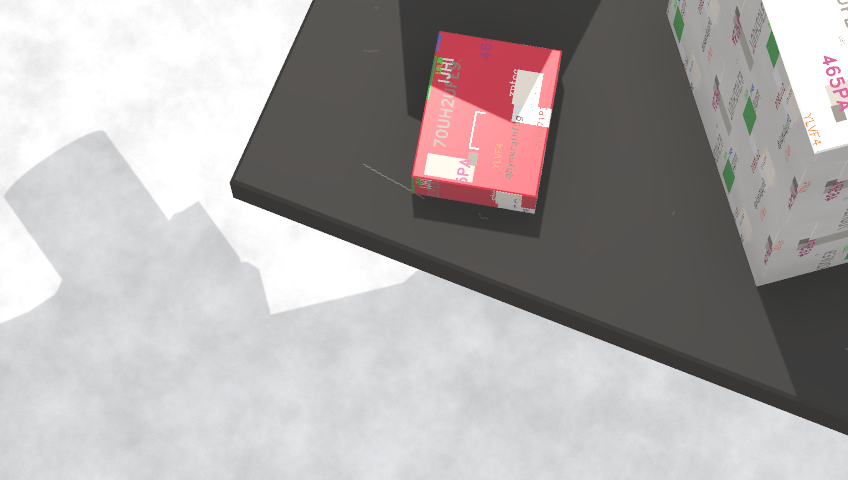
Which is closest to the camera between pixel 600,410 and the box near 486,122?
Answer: The box near 486,122.
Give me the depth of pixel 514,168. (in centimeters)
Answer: Approx. 125 centimeters.
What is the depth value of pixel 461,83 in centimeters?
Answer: Approx. 126 centimeters.
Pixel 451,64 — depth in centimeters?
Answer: Approx. 127 centimeters.
